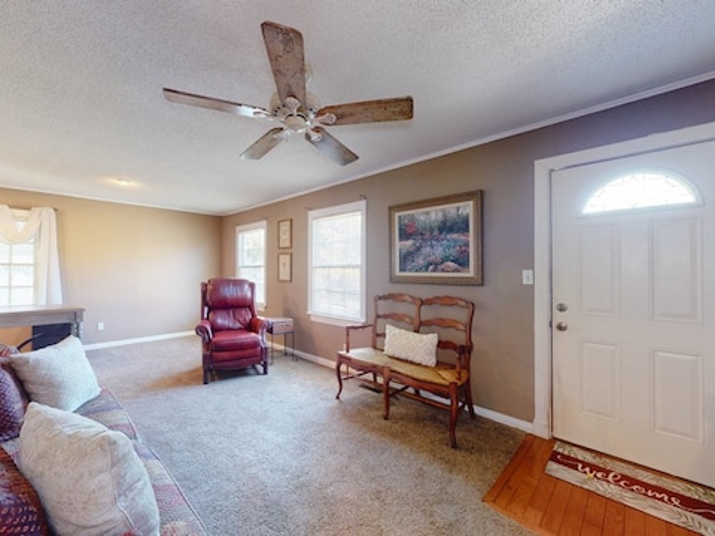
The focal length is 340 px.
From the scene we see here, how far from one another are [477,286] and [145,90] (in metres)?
2.84

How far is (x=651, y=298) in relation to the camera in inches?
87.3

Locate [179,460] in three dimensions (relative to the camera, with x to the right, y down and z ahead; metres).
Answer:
(-1.16, 1.25, 2.15)

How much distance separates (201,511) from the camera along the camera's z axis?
1705 millimetres

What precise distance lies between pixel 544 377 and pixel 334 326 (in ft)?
7.81

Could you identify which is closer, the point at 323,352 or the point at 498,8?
the point at 498,8

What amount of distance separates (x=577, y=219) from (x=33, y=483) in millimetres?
3015

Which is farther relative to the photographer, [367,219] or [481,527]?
[367,219]

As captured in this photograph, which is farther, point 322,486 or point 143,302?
point 143,302

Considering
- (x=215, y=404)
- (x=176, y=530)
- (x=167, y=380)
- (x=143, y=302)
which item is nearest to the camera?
(x=176, y=530)

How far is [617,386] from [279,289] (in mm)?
4135

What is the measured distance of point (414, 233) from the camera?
3398mm

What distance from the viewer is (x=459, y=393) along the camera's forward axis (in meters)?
2.78

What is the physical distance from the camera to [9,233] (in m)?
4.29

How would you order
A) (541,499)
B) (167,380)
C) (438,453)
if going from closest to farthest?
(541,499)
(438,453)
(167,380)

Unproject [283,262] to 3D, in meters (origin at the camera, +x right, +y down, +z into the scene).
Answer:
(-1.13, -0.08, 5.08)

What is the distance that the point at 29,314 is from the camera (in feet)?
11.0

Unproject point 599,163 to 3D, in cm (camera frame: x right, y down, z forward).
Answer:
(164, -72, 239)

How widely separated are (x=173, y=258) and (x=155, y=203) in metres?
1.03

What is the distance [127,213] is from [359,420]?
16.9 ft

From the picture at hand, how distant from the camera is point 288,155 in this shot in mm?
3310

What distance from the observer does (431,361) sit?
2.87 m

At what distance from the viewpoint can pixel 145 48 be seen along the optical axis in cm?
171
